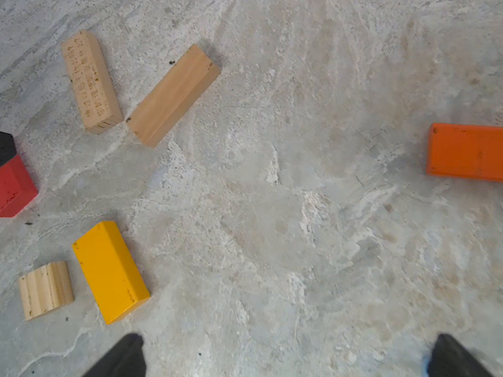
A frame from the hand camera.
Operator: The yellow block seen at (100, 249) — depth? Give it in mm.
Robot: Around 247 mm
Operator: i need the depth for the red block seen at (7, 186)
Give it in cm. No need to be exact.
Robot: Around 27 cm
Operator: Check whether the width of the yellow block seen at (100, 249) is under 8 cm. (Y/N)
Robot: Y
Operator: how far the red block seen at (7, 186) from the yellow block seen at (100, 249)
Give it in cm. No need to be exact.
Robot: Around 10 cm
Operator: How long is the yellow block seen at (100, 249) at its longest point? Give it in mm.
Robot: Around 61 mm
